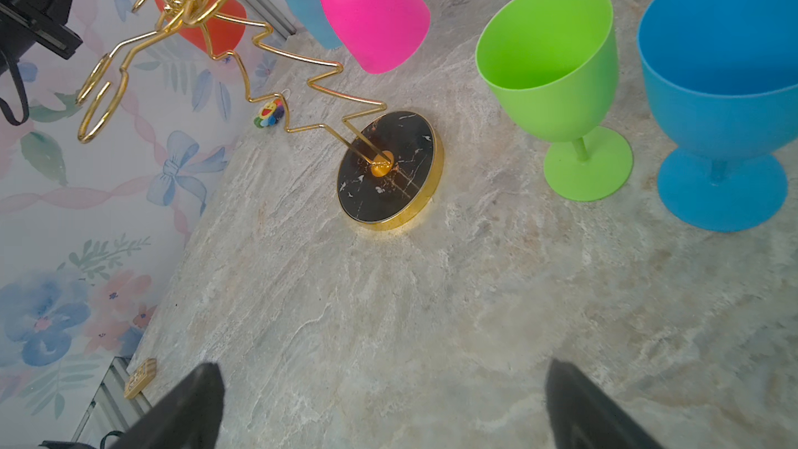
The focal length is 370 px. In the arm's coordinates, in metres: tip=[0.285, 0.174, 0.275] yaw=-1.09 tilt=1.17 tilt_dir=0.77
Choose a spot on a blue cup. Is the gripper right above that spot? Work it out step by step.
Blue cup: pixel (757, 30)
Where the gripper would land: (575, 426)
Gap right in the picture ≈ 0.165 m
Gap up in the picture ≈ 0.163 m
Picture right, in the arm's axes = (cos(yaw), sin(yaw)) = (cos(-1.09), sin(-1.09)) = (0.462, -0.887)
Picture up, in the arm's axes = (-sin(yaw), cos(yaw)) = (0.887, 0.462)
Move = gap right × picture right + gap up × picture up = 0.165 × (0.462, -0.887) + 0.163 × (0.887, 0.462) = (0.221, -0.071) m
Target = tip + move = (0.285, 0.174) + (0.221, -0.071) = (0.506, 0.103) m
Length of the move = √(0.221² + (-0.071)²) = 0.232 m
Lined up (within 0.02 m)? 0.232 ≥ 0.02, so no
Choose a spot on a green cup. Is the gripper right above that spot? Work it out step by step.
Green cup: pixel (547, 58)
Where the gripper would land: (575, 426)
Gap right in the picture ≈ 0.064 m (measured in the arm's xy plane; from this camera angle, the point appears left of the landing spot)
Gap up in the picture ≈ 0.217 m
Picture right, in the arm's axes = (cos(yaw), sin(yaw)) = (cos(-1.09), sin(-1.09)) = (0.462, -0.887)
Picture up, in the arm's axes = (-sin(yaw), cos(yaw)) = (0.887, 0.462)
Move = gap right × picture right + gap up × picture up = 0.064 × (0.462, -0.887) + 0.217 × (0.887, 0.462) = (0.222, 0.043) m
Target = tip + move = (0.285, 0.174) + (0.222, 0.043) = (0.507, 0.217) m
Length of the move = √(0.222² + 0.043²) = 0.226 m
Lined up (within 0.02 m)? 0.226 ≥ 0.02, so no
